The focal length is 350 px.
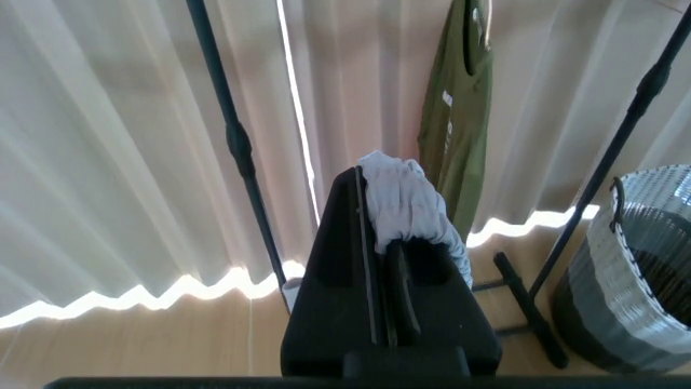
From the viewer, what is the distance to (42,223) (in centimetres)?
83.8

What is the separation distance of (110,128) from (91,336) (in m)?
0.786

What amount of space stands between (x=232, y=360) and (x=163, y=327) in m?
0.264

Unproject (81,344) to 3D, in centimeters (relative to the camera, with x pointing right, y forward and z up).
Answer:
(-81.1, 108.5, -47.1)

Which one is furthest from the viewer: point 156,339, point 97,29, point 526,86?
point 156,339

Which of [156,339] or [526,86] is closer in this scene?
[526,86]

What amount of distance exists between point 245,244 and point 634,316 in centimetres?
94.7

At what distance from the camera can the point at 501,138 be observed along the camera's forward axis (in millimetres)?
880

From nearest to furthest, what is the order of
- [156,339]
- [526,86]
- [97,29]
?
[97,29]
[526,86]
[156,339]

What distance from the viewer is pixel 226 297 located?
116.4cm

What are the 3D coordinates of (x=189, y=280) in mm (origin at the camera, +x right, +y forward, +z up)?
(-487, 1120, -278)

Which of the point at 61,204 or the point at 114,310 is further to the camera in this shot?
the point at 114,310

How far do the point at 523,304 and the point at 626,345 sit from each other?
27.4 centimetres

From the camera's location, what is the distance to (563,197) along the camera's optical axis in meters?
1.094

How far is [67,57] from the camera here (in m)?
0.592

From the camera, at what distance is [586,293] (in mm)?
911

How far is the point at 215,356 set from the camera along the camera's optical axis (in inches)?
40.86

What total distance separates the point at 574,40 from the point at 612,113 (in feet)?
0.927

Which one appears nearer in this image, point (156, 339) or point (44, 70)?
point (44, 70)

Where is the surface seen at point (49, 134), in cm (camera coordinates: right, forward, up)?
(-57.2, 68.3, 11.4)

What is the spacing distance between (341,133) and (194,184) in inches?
14.22

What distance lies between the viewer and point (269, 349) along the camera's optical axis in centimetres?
104.1

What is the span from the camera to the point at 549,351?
0.995m
